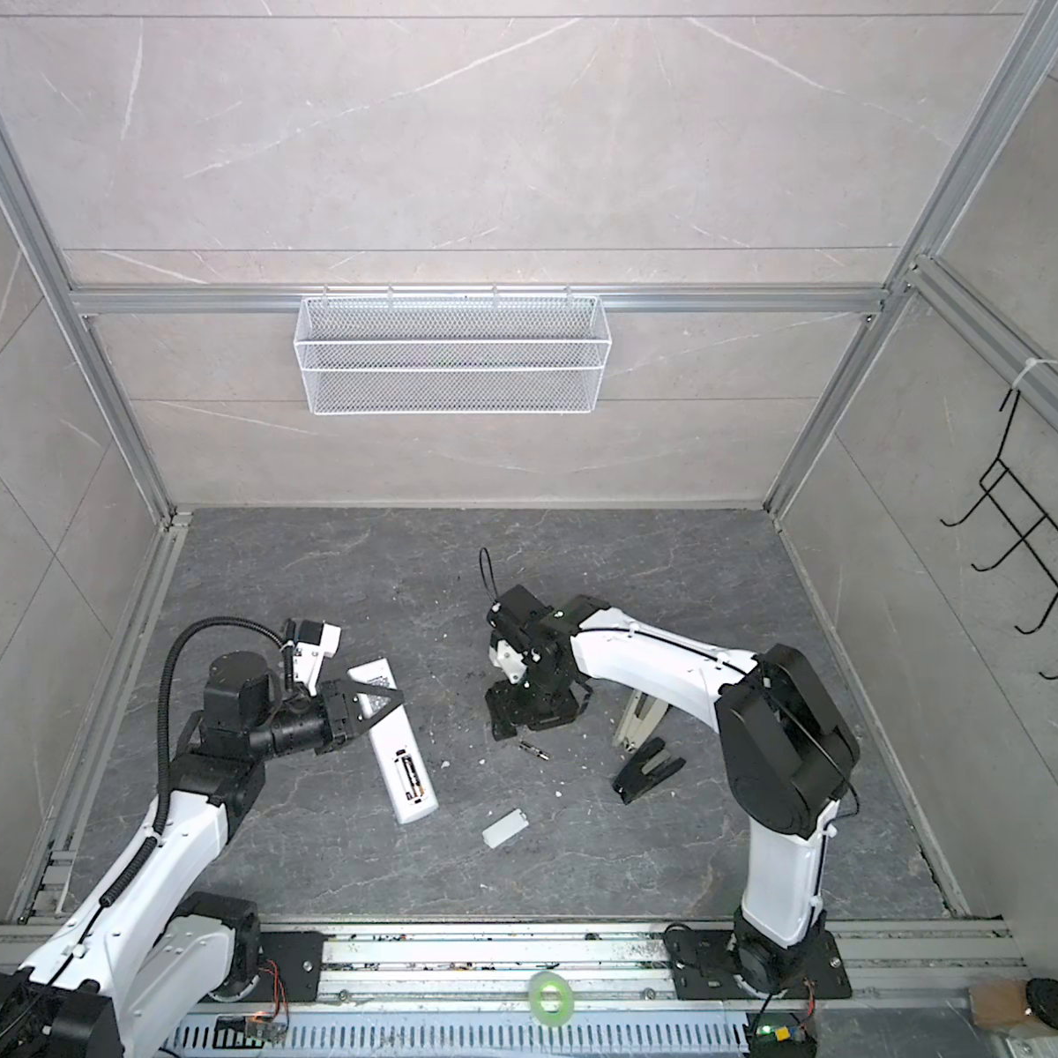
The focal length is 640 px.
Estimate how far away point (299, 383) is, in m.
0.906
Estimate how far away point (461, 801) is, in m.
0.877
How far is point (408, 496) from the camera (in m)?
1.249
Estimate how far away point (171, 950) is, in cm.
58.2
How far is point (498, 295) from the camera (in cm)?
91.2
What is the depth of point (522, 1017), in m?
0.722
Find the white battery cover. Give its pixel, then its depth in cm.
(502, 830), 84.9 cm
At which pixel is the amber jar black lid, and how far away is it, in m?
(1018, 1009), 0.667 m
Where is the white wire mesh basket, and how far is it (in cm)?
(391, 339), 93.5 cm
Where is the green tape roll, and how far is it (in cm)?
(550, 979), 74.5 cm
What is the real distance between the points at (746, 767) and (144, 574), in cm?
105.6
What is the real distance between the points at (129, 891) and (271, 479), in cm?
85.1
